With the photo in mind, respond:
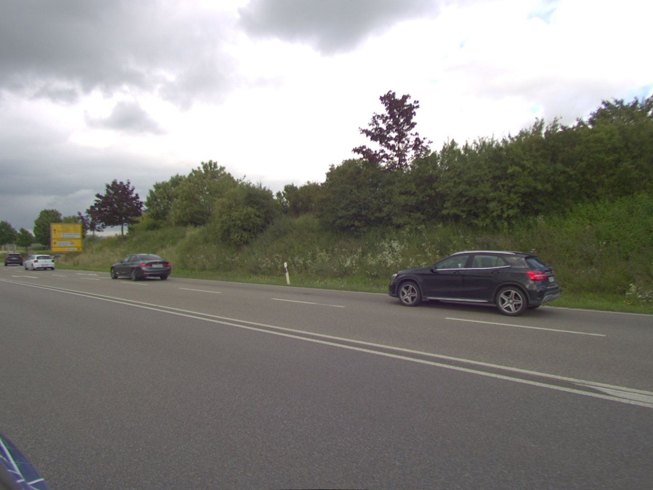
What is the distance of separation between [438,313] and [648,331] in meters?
4.03

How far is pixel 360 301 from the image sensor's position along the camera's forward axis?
1271 cm

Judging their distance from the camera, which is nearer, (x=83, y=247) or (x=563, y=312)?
(x=563, y=312)

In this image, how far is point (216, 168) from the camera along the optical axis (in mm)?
47408

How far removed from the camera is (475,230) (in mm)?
19138

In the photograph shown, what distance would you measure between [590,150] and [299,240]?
16002 millimetres

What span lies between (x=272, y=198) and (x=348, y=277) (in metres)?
14.9

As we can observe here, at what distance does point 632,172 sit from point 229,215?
23.6 meters

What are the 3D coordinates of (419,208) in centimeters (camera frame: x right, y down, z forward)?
(500, -194, 2186)

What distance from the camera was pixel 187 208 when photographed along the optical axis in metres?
47.0

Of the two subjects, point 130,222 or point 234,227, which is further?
point 130,222

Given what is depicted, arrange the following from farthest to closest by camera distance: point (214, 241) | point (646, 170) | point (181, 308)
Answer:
point (214, 241) > point (646, 170) > point (181, 308)

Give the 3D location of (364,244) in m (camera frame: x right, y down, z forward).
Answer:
(2.04, -0.02, 21.98)

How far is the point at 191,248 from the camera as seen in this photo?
34.5 m

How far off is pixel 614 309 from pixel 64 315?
13788mm

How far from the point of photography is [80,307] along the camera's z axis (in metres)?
11.3

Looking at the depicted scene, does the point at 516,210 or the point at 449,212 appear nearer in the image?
the point at 516,210

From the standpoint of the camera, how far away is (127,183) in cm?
5148

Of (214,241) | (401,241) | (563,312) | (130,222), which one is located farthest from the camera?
(130,222)

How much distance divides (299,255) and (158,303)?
1238 centimetres

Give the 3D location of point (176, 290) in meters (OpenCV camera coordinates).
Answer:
(-6.11, 1.82, 16.56)

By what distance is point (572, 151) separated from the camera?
16842 mm

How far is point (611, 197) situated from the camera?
55.1 ft
